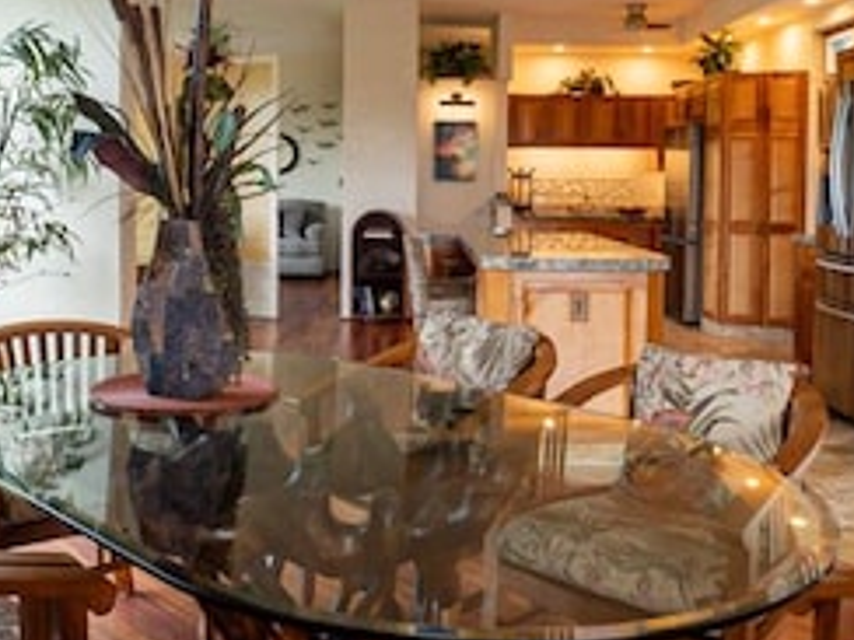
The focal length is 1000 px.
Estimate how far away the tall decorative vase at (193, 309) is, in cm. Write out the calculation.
Endpoints: (165, 217), (198, 400)
True size ≈ 39.5 cm
Size in the image = sqrt((198 - 165)^2 + (400 - 217)^2) = 186 px
Distance from the camera = focal length * true size / size in the image = 1000 * 39.5 / 186 = 212.4 cm
